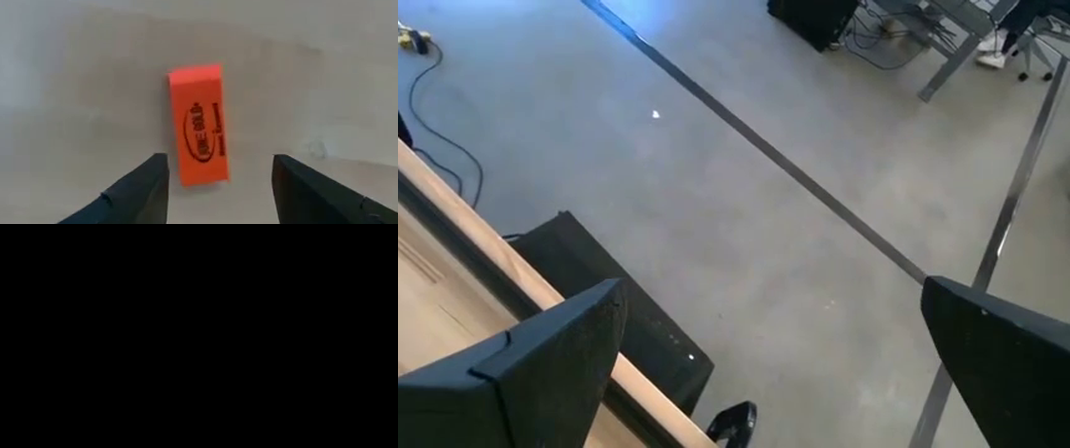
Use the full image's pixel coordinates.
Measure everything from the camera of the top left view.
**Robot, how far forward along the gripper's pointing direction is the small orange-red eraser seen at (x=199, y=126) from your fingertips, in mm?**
Only counting the approach direction, the small orange-red eraser seen at (x=199, y=126) is forward of the fingertip plane by 30 millimeters.

